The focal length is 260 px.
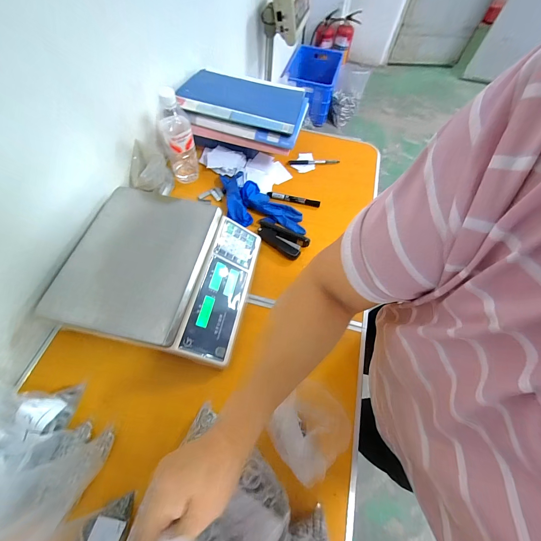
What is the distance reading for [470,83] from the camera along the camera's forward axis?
5.336ft

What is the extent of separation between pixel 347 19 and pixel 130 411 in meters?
1.848

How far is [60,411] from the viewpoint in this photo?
410mm

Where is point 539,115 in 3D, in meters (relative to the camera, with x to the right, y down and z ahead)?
(0.120, -0.069, 0.116)

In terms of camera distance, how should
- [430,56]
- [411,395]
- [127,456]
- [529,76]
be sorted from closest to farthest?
[529,76] → [411,395] → [127,456] → [430,56]

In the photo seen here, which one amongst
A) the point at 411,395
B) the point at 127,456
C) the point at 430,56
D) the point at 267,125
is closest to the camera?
the point at 411,395

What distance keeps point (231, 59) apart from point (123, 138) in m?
0.811

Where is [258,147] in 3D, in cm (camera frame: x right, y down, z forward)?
(-3.0, -31.0, 65.6)

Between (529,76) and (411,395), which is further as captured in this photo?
(411,395)

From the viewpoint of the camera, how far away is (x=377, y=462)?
0.540m

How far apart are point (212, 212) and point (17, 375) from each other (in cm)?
43.1

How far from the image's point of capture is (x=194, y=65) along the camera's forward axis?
1.144 meters

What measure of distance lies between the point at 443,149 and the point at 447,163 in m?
0.015

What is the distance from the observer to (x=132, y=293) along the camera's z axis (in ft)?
1.424

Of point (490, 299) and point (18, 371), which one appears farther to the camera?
point (18, 371)

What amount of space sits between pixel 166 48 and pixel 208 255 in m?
1.102

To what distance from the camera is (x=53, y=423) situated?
1.289ft

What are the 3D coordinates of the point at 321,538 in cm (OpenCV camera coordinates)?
(7.3, 37.7, 36.6)

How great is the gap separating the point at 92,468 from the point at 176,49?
4.530 ft

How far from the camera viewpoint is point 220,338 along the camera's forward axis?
0.472 m

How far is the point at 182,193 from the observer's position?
67.7cm

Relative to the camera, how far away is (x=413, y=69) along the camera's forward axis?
1.625 metres
